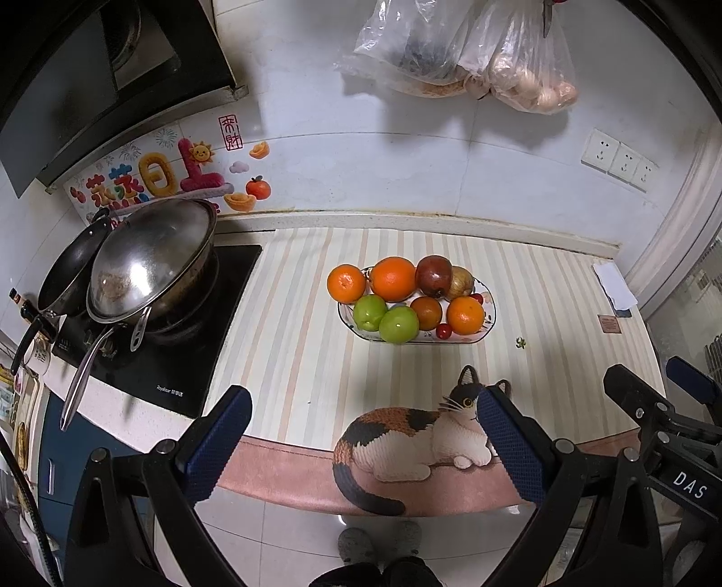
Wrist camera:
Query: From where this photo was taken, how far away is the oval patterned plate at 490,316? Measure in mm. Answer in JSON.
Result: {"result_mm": 452}
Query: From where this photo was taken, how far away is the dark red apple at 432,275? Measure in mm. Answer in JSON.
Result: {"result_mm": 407}
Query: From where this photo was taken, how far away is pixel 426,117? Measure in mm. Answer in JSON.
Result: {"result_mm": 406}
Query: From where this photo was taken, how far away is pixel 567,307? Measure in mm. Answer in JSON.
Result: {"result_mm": 485}
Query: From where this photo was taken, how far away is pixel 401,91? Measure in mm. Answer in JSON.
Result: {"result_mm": 344}
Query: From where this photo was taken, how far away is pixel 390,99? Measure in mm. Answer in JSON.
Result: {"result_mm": 383}
